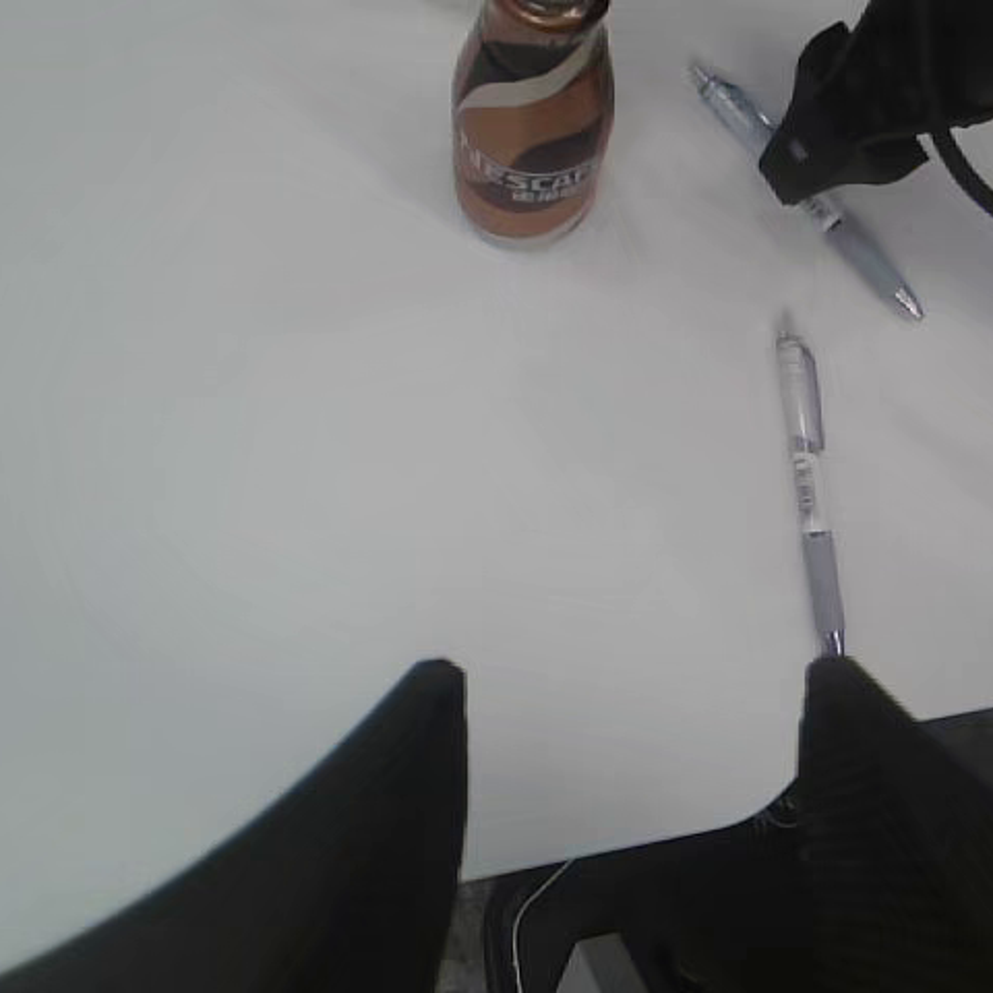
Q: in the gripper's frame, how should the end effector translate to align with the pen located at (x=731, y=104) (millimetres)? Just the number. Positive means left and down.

(-45, -59)

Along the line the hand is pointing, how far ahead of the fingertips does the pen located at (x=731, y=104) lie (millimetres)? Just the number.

371

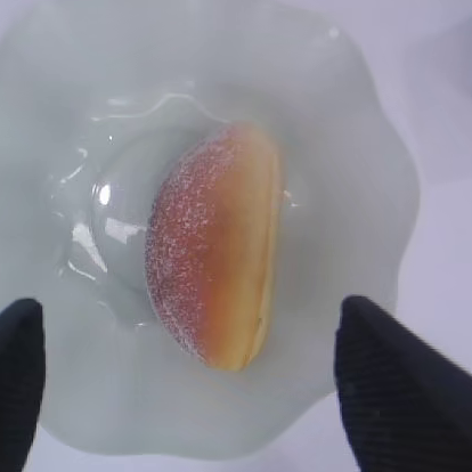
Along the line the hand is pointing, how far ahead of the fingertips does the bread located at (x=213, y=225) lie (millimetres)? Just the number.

118

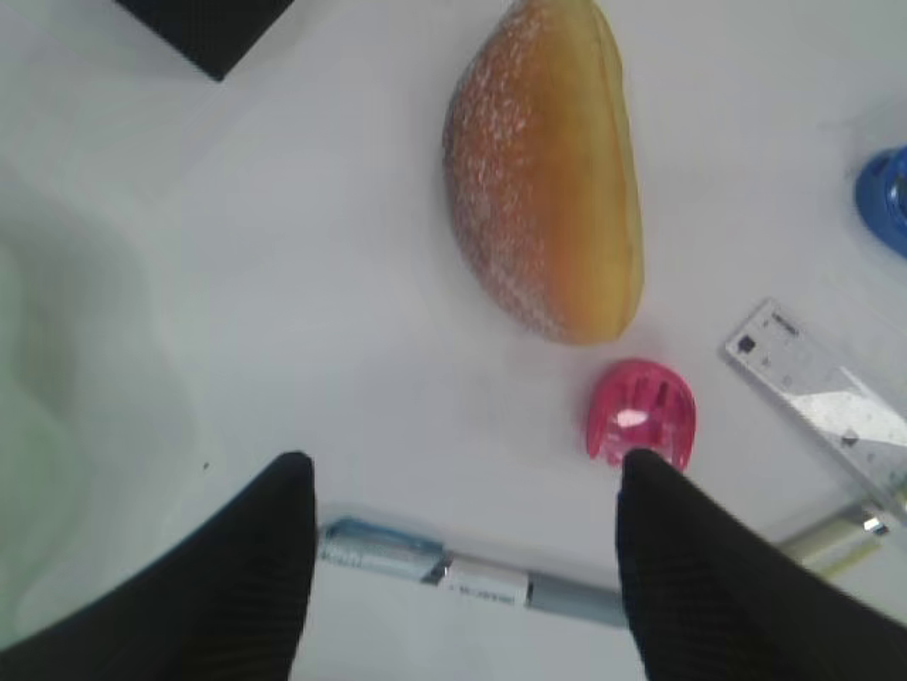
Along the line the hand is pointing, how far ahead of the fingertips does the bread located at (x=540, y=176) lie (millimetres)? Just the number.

109

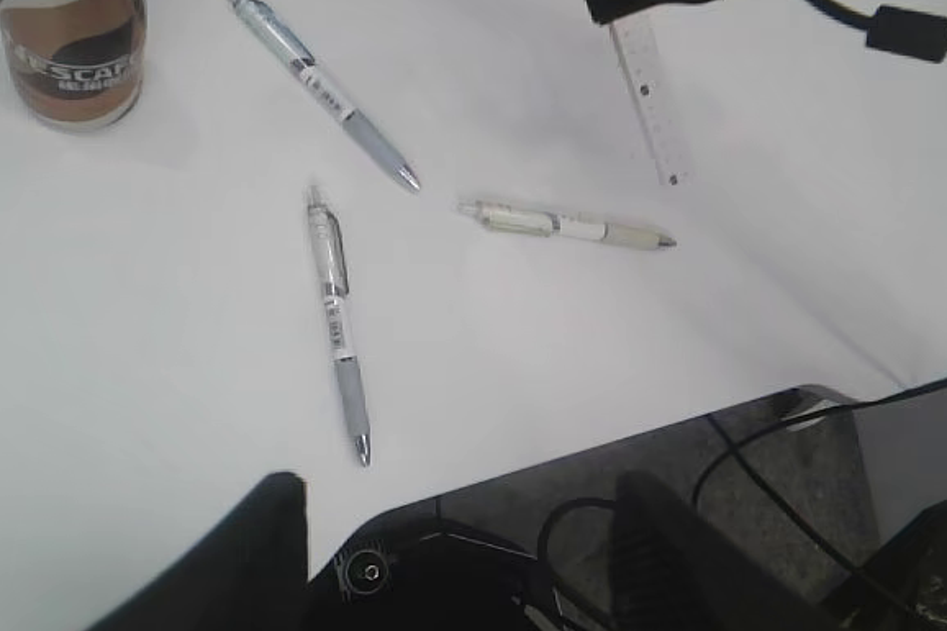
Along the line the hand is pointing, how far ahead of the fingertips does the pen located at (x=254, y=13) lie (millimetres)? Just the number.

363

